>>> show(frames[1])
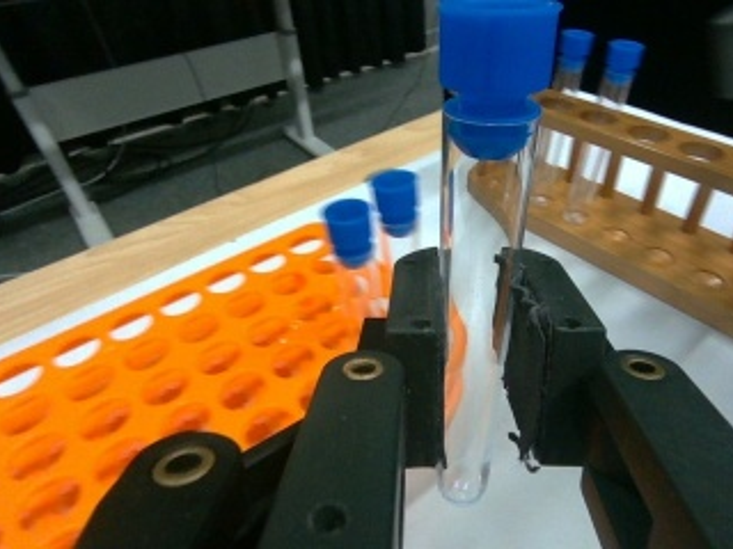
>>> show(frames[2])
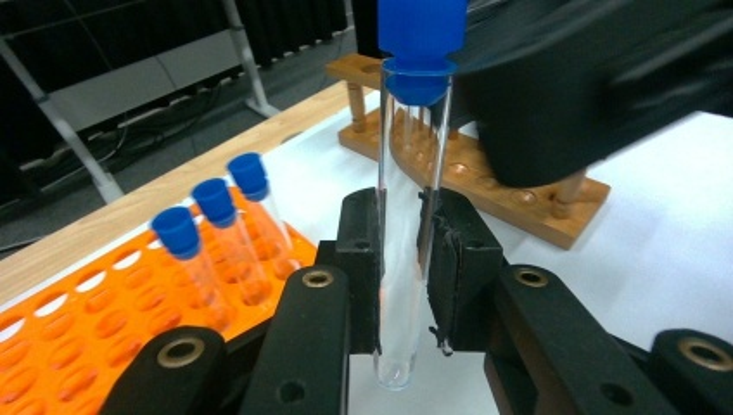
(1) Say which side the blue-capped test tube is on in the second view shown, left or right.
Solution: Left
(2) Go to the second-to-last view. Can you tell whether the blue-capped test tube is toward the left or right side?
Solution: Right
